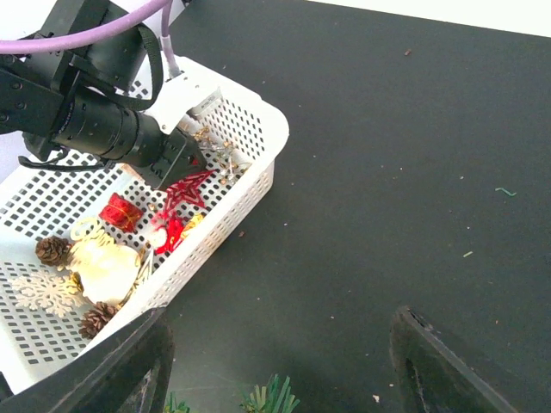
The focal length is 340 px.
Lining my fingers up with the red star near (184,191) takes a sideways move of 12.2 centimeters left.
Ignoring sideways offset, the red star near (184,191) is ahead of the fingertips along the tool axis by 32.9 centimeters.
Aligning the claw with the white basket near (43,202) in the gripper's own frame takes 30.0 centimeters left and 10.8 centimeters down.
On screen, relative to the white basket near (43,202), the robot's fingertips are lower.
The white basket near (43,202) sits 42.5 centimeters from the camera.
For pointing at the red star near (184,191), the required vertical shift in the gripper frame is down.
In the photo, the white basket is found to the left of the gripper.
